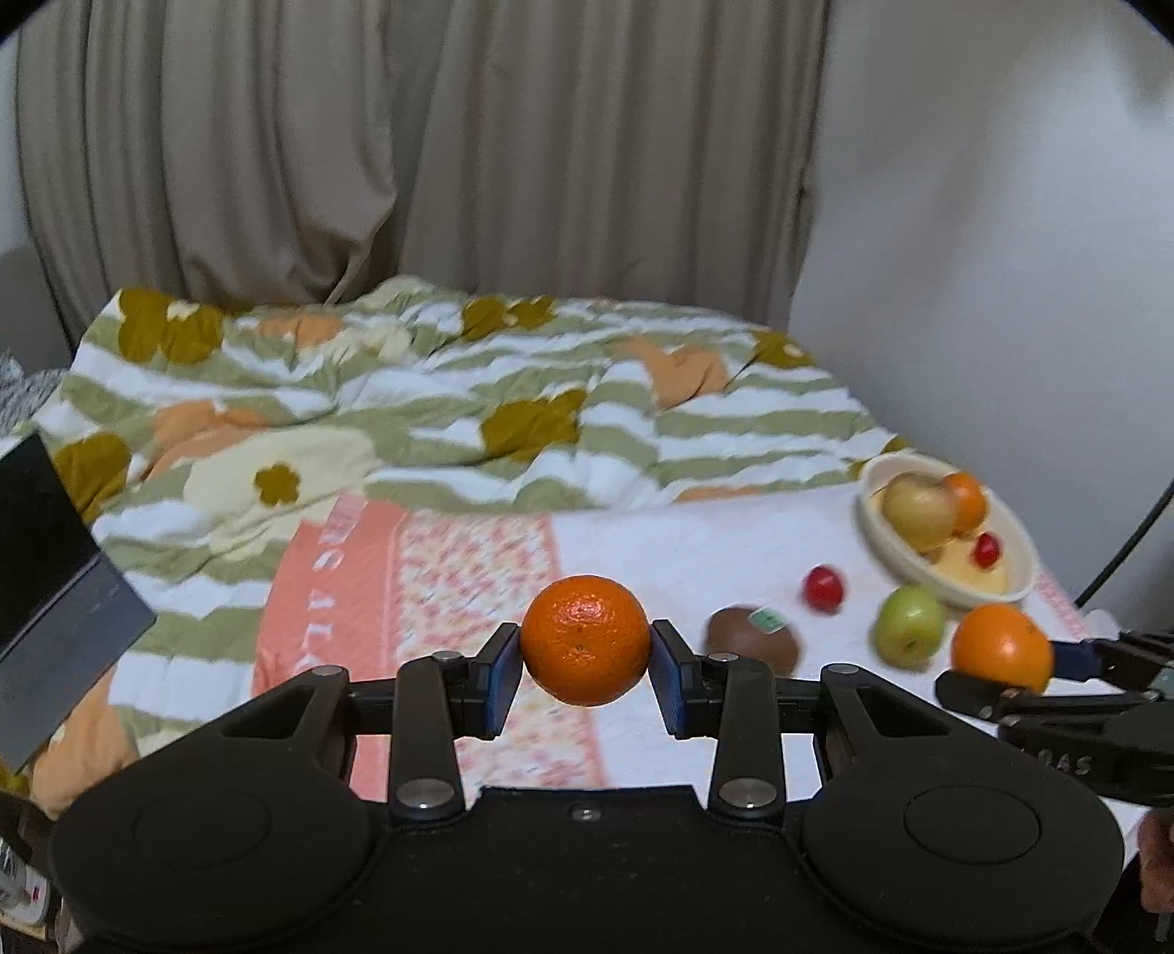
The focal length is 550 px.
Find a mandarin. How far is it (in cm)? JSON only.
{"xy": [585, 638], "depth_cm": 13.3}
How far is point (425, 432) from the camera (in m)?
0.77
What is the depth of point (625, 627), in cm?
13.5
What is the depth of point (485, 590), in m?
0.35
